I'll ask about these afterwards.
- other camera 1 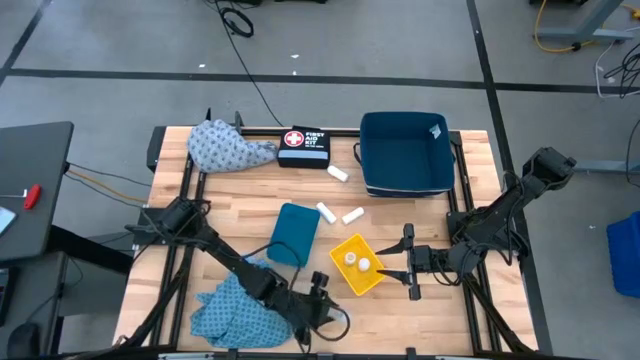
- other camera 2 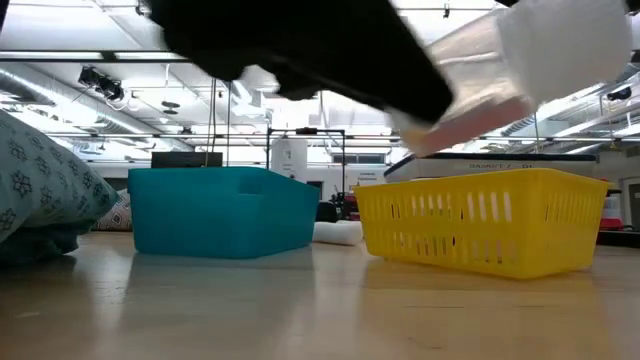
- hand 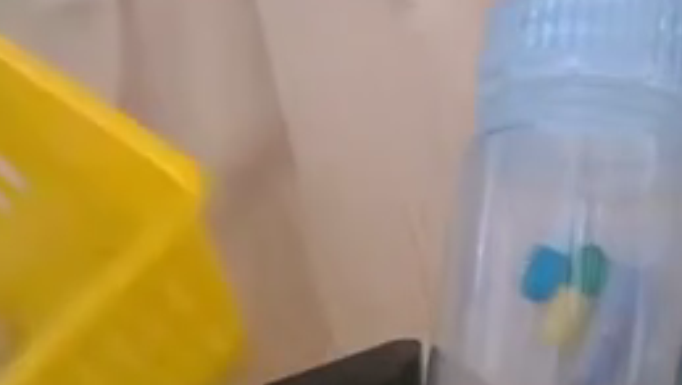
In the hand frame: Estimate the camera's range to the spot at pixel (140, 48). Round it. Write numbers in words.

Twenty-nine centimetres

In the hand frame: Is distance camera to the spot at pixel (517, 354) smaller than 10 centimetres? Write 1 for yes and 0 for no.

1

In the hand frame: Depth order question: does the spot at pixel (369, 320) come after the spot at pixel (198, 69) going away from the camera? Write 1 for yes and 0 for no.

0

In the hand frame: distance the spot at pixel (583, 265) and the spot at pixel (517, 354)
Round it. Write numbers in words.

One centimetre

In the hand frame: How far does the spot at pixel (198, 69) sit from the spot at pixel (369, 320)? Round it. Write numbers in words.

Eleven centimetres

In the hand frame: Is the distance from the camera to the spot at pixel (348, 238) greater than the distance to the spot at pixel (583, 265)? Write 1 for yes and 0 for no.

1

